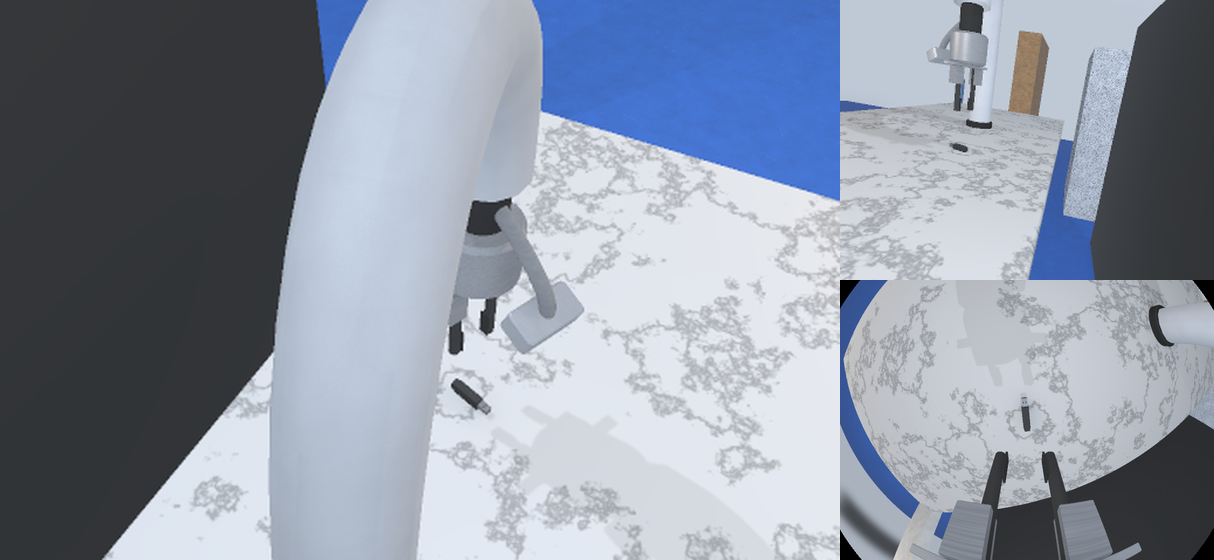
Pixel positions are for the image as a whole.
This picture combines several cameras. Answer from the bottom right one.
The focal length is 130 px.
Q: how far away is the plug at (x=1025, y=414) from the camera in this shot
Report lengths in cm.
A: The plug at (x=1025, y=414) sits about 18.3 cm away.
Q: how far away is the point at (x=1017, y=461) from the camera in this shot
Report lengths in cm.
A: The point at (x=1017, y=461) sits about 23.1 cm away.
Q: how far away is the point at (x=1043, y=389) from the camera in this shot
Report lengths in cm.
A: The point at (x=1043, y=389) sits about 18.3 cm away.
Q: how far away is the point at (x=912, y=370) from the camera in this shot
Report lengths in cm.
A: The point at (x=912, y=370) sits about 15.9 cm away.
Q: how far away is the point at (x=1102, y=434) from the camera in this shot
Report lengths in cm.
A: The point at (x=1102, y=434) sits about 21.5 cm away.
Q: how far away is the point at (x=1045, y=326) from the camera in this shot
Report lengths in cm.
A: The point at (x=1045, y=326) sits about 14.9 cm away.
